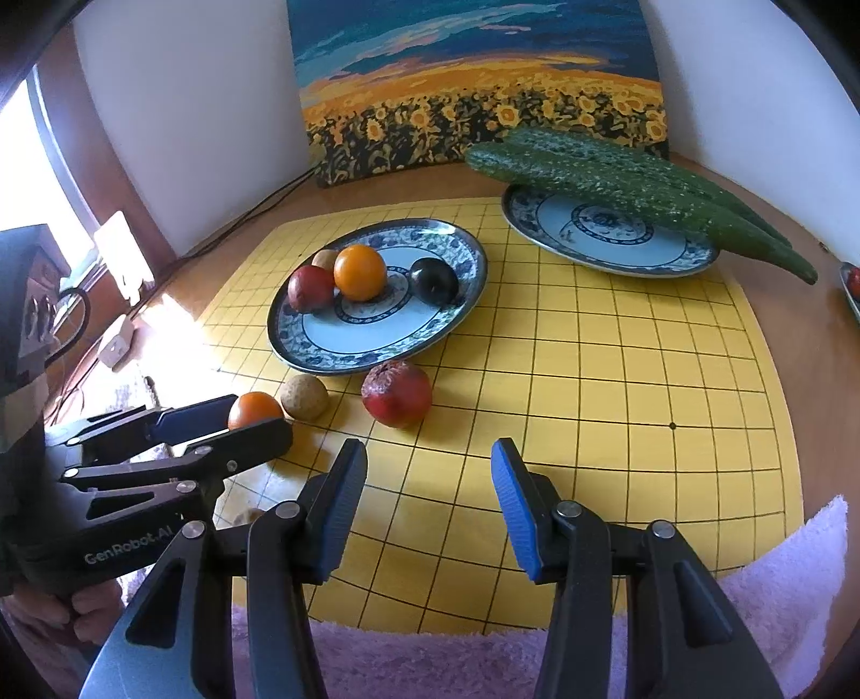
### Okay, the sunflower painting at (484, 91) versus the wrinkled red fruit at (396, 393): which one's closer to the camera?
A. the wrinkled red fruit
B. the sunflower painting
A. the wrinkled red fruit

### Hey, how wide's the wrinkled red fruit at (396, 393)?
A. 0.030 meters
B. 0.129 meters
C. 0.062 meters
A. 0.030 meters

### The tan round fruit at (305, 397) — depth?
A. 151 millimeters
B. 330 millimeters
A. 151 millimeters

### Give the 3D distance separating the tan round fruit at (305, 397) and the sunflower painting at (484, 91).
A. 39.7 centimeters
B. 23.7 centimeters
A. 39.7 centimeters

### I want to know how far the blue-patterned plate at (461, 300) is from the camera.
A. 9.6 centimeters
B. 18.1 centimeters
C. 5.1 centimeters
B. 18.1 centimeters

